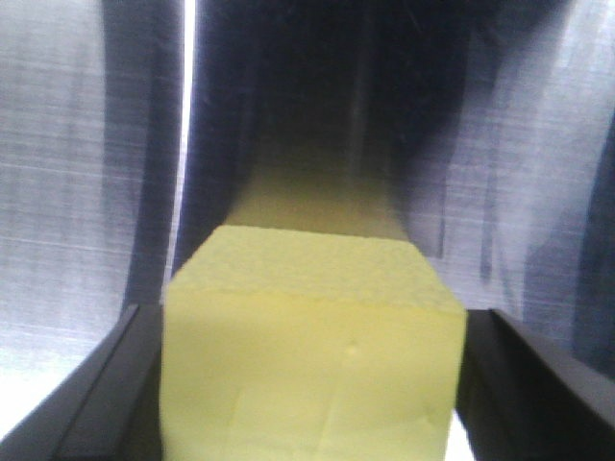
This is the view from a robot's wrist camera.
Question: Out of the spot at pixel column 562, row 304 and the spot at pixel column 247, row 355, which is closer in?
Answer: spot at pixel column 247, row 355

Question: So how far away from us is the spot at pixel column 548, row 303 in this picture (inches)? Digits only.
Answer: 5.8

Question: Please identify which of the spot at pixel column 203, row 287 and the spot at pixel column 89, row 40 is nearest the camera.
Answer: spot at pixel column 203, row 287

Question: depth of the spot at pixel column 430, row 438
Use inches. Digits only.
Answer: 3.5

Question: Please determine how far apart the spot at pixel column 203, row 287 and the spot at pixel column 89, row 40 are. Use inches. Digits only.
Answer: 3.7

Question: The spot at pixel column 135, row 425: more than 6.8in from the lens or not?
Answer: No

